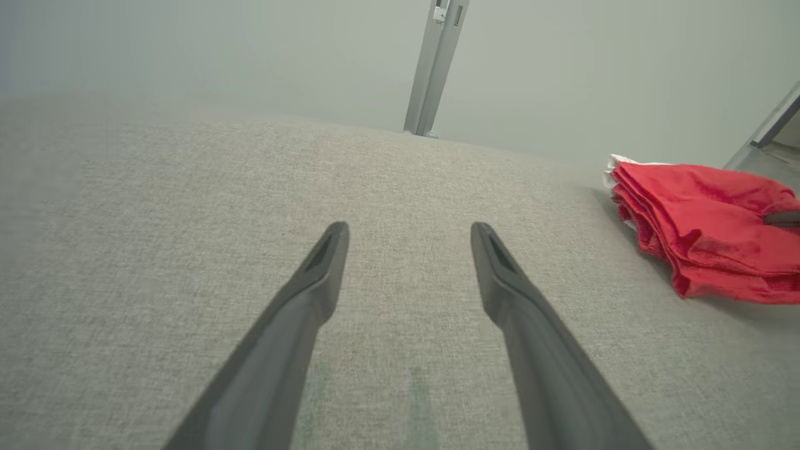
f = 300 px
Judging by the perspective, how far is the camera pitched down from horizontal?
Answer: 41°
